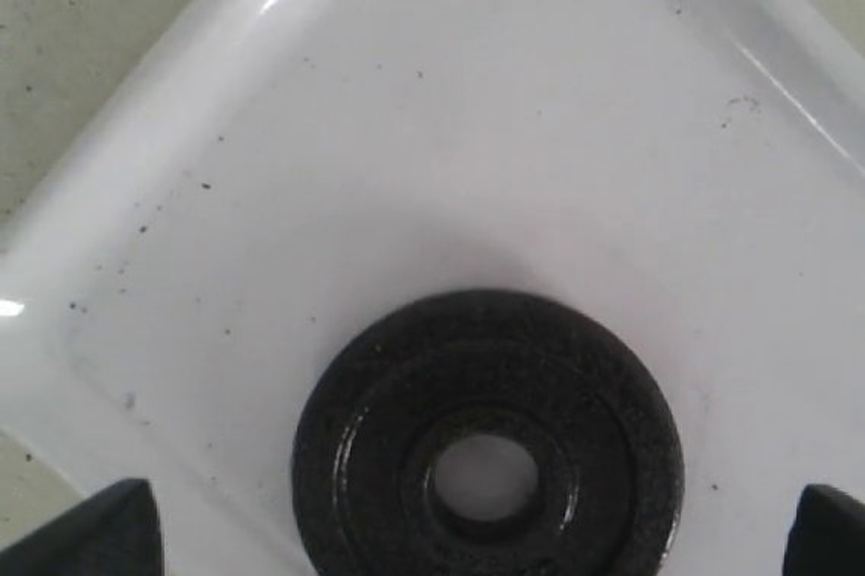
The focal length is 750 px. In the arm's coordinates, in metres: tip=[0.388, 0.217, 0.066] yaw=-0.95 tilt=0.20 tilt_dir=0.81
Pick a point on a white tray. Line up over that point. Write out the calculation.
White tray: at (698, 174)
Where the gripper would land: (489, 432)
Error right in the image ≈ 0.048 m
Error up in the image ≈ 0.062 m
Image right, in the arm's axes = (cos(yaw), sin(yaw)) = (cos(-0.95), sin(-0.95)) = (0.582, -0.813)
Image up, in the arm's axes = (-sin(yaw), cos(yaw)) = (0.813, 0.582)
Move = error right × image right + error up × image up = 0.048 × (0.582, -0.813) + 0.062 × (0.813, 0.582) = (0.078, -0.003) m
Target = tip + move = (0.388, 0.217) + (0.078, -0.003) = (0.466, 0.214) m
Length of the move = √(0.078² + (-0.003)²) = 0.078 m
Lined up already (within 0.02 m)? 0.078 ≥ 0.02, so no
